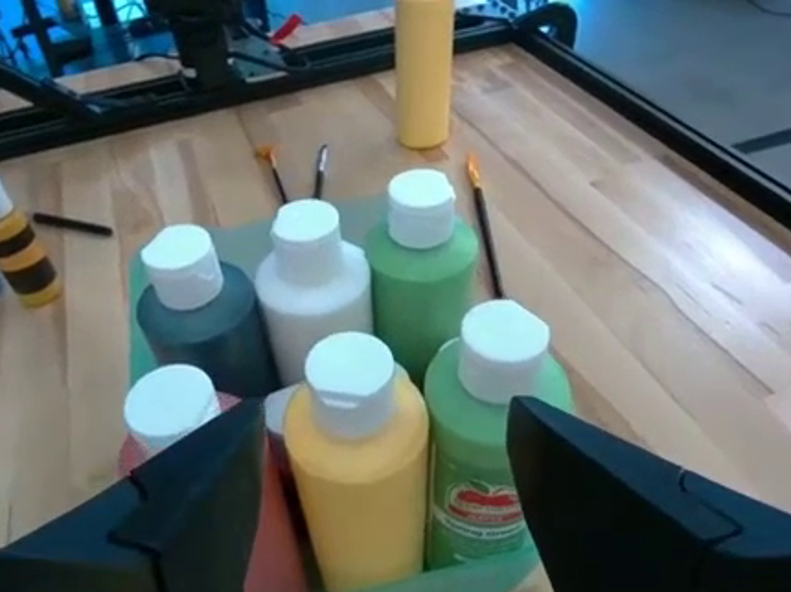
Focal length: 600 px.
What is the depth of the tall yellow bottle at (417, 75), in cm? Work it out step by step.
Real span: about 4.8 cm
Edge pixels: (396, 75), (451, 75)
Apparent span = 451 - 396 = 55 px
Depth = focal length * real span / apparent span = 600 * 4.8 / 55 = 52.4 cm
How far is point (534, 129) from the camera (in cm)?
58.0
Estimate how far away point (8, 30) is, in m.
2.489
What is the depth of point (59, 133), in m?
0.625
